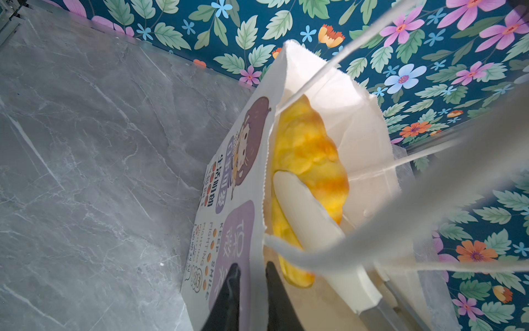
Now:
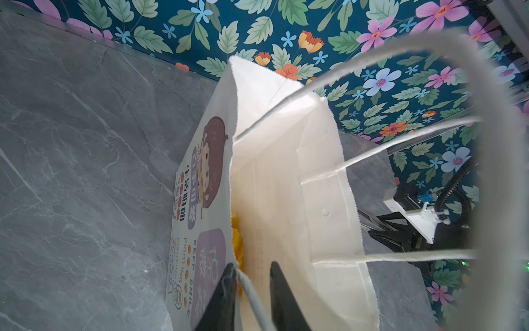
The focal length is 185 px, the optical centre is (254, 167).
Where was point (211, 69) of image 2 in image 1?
[228, 66]
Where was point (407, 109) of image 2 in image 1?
[431, 108]
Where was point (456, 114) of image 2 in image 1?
[485, 113]
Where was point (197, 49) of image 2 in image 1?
[215, 45]
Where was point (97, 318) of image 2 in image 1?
[113, 309]
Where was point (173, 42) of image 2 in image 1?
[192, 38]
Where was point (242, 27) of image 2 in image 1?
[261, 22]
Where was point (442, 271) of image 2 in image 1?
[470, 282]
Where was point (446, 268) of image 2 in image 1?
[474, 279]
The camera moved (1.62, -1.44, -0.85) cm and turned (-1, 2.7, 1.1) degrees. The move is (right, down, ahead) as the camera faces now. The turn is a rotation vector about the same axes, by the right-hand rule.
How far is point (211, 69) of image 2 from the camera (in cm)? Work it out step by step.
Same point in image 1: (228, 66)
Lens distortion: small, but non-square pixels can throw off triangulation
Estimated depth ≈ 47.8 cm
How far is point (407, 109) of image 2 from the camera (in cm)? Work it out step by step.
Same point in image 1: (431, 108)
Lens distortion: small
Without the rotation = (431, 108) rotated by (1, -2.7, -1.1) degrees = (415, 104)
Shift in x = 415 - 407 = 8 px, too small to triangulate
Estimated depth ≈ 60.1 cm
